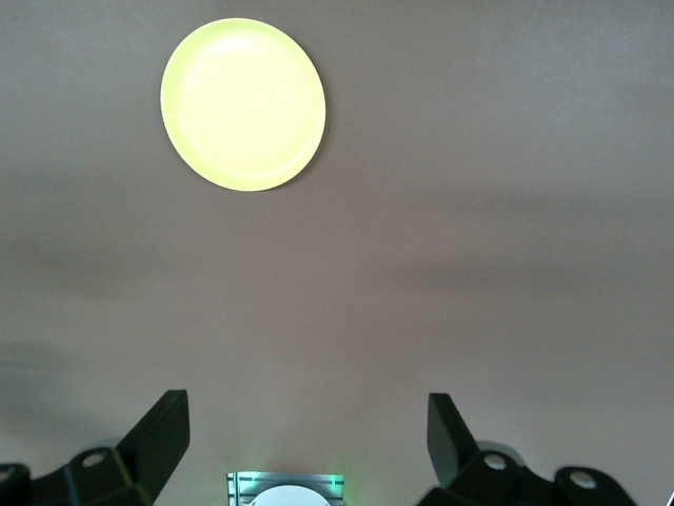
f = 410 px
Where in the image can you see a yellow plate?
Answer:
(243, 103)
how far away is point (532, 260) from the camera in this shot
Give it in centimeters. A rough figure will do.
Answer:
55 cm
